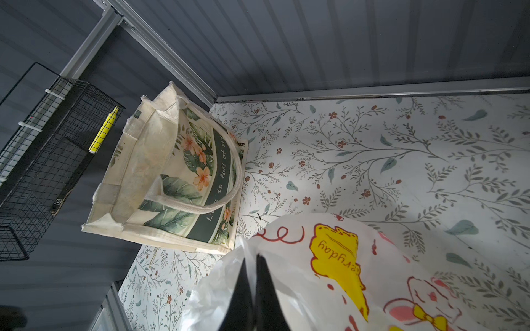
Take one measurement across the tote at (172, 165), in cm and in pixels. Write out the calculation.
True size ≈ 27.7 cm
Endpoints: (113, 153), (242, 180)
Size in pixels = √((242 - 113)² + (180 - 153)²) = 132 px
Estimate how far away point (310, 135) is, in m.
0.439
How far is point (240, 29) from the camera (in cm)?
44.2
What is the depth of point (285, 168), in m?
0.439
